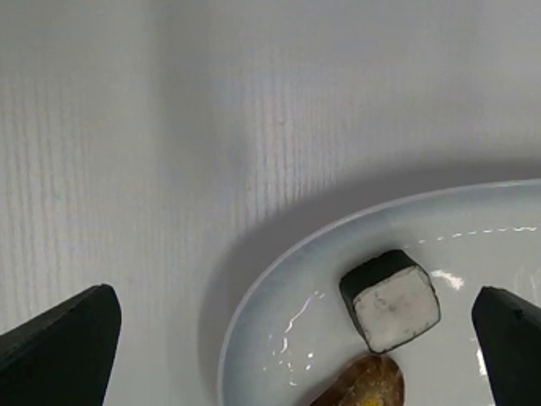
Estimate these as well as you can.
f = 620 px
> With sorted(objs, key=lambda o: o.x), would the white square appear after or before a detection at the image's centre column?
After.
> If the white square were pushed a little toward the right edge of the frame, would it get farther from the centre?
Yes.
